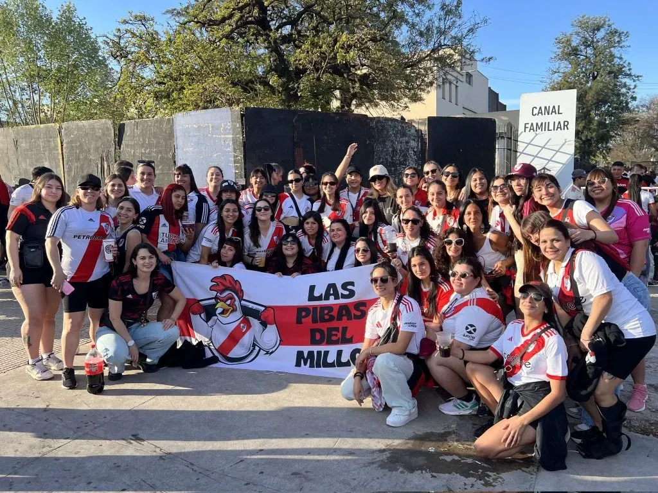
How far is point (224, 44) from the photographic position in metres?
16.0

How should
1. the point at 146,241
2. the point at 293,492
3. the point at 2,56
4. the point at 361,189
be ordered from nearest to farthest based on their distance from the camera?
1. the point at 293,492
2. the point at 146,241
3. the point at 361,189
4. the point at 2,56

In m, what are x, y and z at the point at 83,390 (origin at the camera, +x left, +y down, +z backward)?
(2.17, 1.28, -4.56)

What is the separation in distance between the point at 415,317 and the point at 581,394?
1.26 metres

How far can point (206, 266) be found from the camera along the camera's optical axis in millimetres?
5469

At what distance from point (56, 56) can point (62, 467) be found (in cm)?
2219

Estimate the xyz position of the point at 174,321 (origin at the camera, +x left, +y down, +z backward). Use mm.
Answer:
(1523, 744, -5074)

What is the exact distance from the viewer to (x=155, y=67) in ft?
55.8

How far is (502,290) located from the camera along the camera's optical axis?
4.77 m

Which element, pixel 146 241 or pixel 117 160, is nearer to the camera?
pixel 146 241

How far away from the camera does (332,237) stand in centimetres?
527

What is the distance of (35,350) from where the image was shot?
15.8ft

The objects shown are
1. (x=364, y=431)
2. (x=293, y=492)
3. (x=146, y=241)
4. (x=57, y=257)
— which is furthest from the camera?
(x=146, y=241)

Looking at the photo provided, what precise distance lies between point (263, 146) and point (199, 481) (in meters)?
7.92

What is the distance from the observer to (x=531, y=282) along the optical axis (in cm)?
369

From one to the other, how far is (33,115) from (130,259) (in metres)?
21.8

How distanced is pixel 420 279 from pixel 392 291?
0.42 metres

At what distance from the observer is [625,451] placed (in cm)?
342

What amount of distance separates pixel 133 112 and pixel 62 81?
4958 mm

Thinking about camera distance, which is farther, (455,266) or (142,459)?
(455,266)

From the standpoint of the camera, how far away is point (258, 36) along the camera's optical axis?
16.7 m

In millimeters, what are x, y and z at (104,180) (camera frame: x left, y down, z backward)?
(5514, -1633, -12641)
